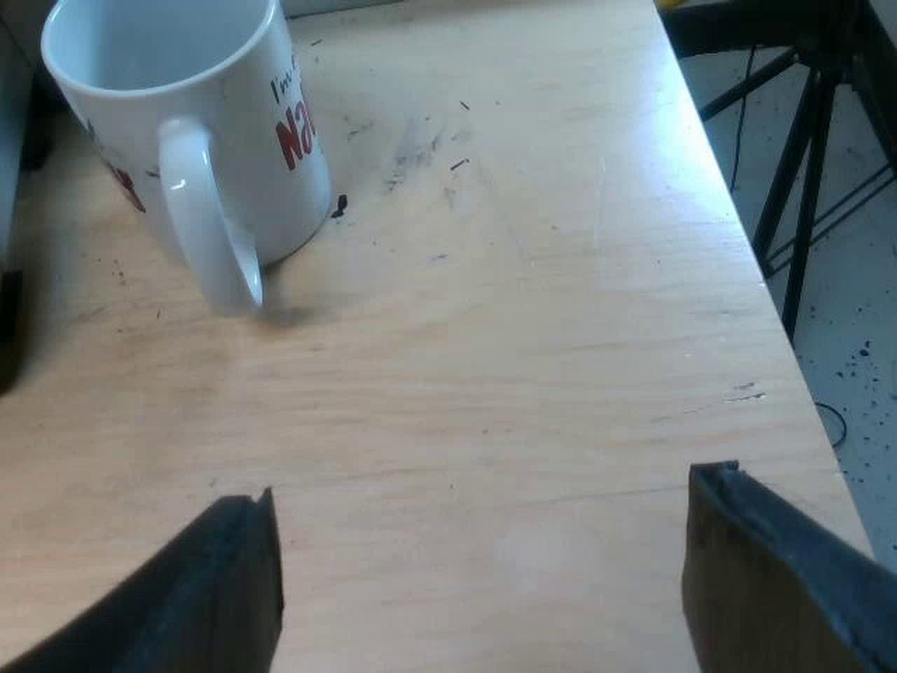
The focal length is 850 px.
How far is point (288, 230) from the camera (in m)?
0.347
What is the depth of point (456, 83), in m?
0.410
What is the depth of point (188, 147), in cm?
27.8
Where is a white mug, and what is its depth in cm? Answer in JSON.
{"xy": [196, 133], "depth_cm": 28.3}
